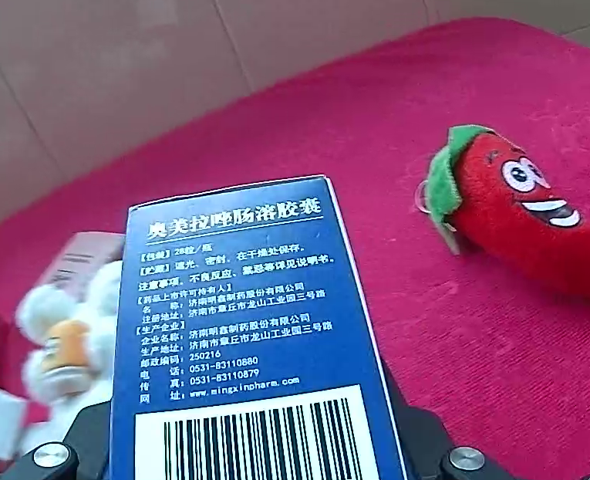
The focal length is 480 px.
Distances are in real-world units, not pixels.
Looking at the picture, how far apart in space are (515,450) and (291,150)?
0.818 ft

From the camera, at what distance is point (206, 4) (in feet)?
1.223

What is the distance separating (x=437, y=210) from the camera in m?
0.207

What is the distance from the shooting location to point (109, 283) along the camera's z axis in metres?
0.187

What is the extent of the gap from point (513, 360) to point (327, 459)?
12.9cm

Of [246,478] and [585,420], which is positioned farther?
[585,420]

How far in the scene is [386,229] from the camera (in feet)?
0.811

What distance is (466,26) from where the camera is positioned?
1.378ft

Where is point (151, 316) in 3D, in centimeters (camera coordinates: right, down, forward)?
(-2.8, 1.5, 9.0)

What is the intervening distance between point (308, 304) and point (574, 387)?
12.8 centimetres

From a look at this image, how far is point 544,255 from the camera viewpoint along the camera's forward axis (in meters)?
0.175

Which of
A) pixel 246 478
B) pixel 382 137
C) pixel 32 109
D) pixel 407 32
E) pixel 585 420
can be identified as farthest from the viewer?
pixel 407 32

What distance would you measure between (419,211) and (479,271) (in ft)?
0.176

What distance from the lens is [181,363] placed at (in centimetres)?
8.3

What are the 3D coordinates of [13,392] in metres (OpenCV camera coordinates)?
(-0.165, 0.089, 0.235)

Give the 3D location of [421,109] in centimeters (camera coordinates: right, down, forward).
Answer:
(9.1, -9.3, 32.5)

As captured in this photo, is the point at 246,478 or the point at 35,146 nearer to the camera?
the point at 246,478

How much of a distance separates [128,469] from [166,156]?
35.1cm

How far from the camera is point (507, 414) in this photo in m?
0.155

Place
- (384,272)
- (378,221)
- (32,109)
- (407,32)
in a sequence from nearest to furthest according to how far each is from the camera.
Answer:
(384,272) → (378,221) → (32,109) → (407,32)

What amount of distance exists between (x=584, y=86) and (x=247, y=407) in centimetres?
33.9

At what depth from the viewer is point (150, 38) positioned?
37.5cm

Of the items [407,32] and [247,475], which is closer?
[247,475]
